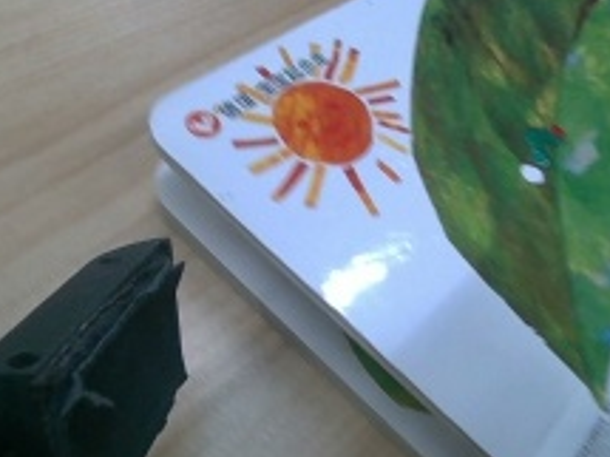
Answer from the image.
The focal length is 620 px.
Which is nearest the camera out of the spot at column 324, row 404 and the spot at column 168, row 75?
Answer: the spot at column 324, row 404
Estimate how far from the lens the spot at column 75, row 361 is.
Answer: 0.068 m
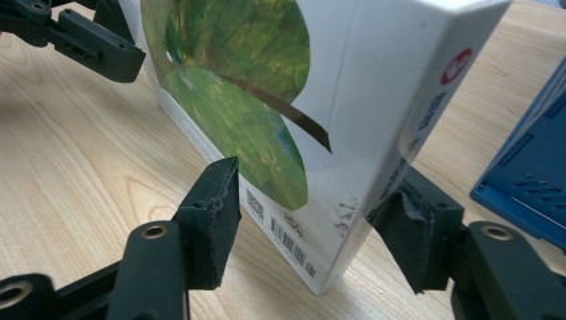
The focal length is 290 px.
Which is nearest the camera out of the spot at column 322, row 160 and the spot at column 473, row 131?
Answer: the spot at column 322, row 160
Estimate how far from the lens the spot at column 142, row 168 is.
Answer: 0.181 m
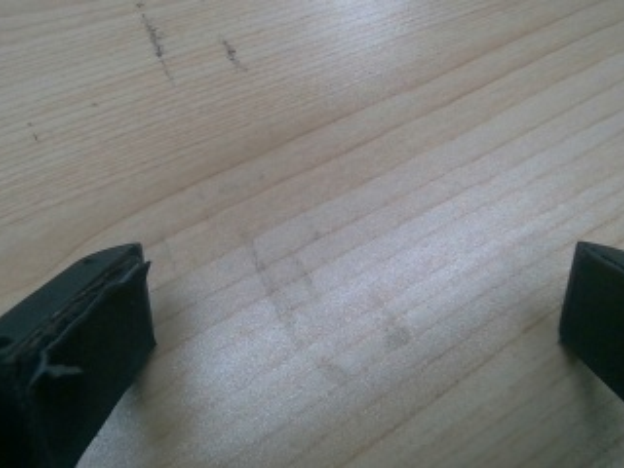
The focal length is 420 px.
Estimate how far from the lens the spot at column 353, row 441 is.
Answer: 0.088 m
